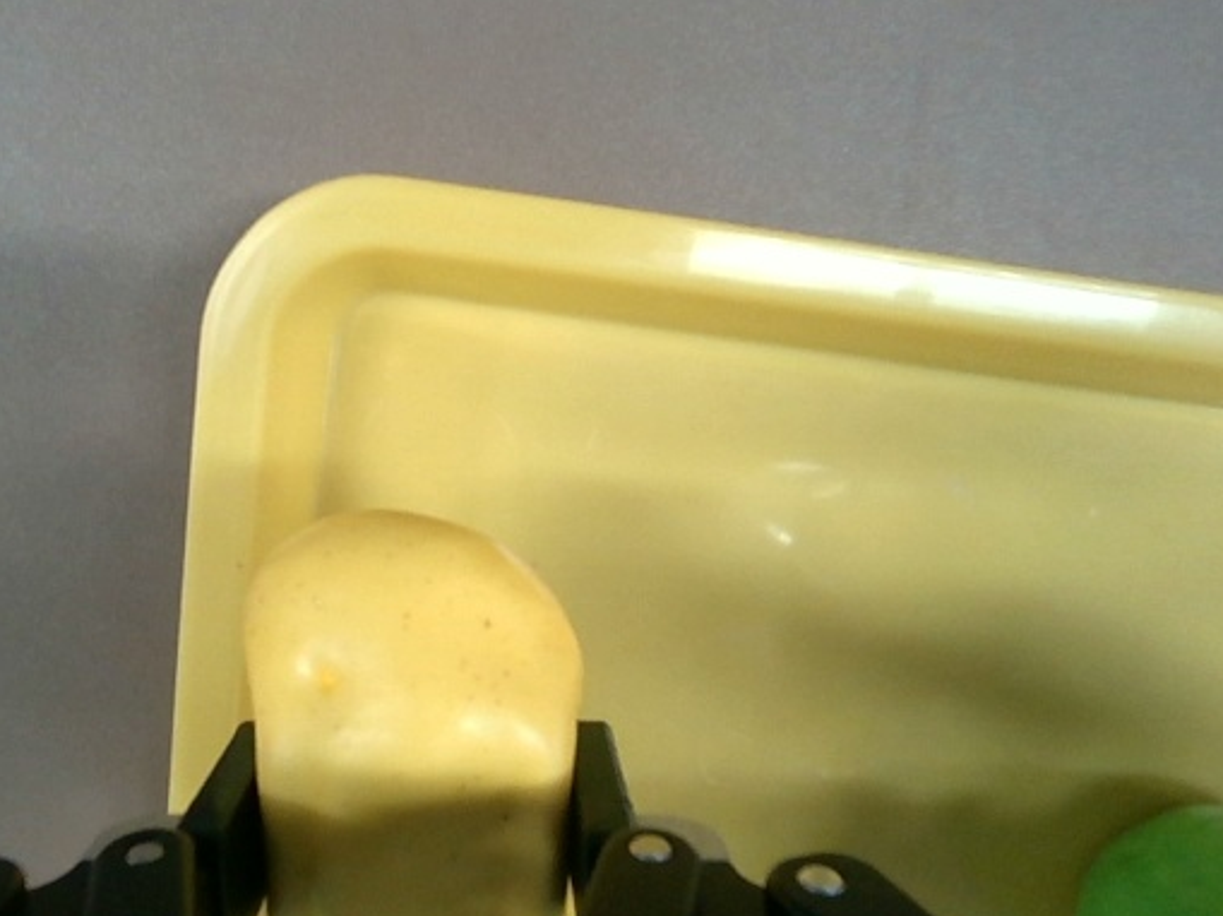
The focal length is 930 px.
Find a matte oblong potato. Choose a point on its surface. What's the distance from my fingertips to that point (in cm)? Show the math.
Where the fingertips would meet: at (424, 812), depth ~ 16.4 cm
Matte oblong potato: at (414, 717), depth ~ 12.0 cm
Ahead = object depth - fingertip depth = 12.0 - 16.4 = -4.4 cm
Right of the fingertips ~ 0.1 cm
Down from the fingertips ~ -2.9 cm
Distance = sqrt(ahead**2 + right**2 + down**2) = sqrt((-4.4)**2 + 0.1**2 + (-2.9)**2) = 5.3 cm
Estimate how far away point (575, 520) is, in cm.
22.7
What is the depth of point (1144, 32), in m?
0.211
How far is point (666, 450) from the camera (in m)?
0.225
